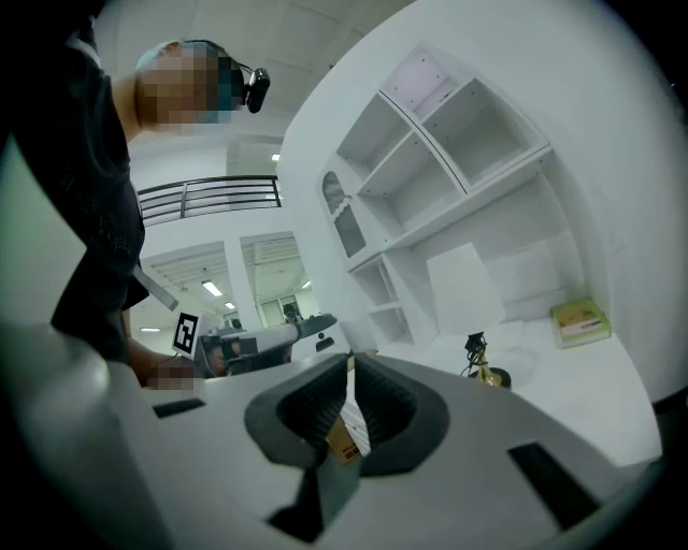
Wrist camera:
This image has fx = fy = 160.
Q1. Would you say the surface at [259, 251] or the surface at [323, 332] is farther from the camera? Reply in plain English.
A1. The surface at [259, 251] is more distant.

Q2. Tell me which of the surface at [390, 289] and the surface at [328, 155] sits nearer to the lens. Reply in plain English.
A2. The closer one is the surface at [390, 289].

Q3. is the surface at [208, 217] closer than 0.7 meters to the camera
Reply YES or NO.
A3. NO

Q4. The surface at [323, 332] is how far from the surface at [390, 289]? Reply in plain English.
A4. approx 0.68 meters

Q5. What depth does the camera see the surface at [249, 218] at? Reply in plain English.
A5. Roughly 2.15 meters from the viewpoint.

Q6. Depth reading at the surface at [468, 363]? Reply in plain English.
A6. It's about 0.43 meters away.

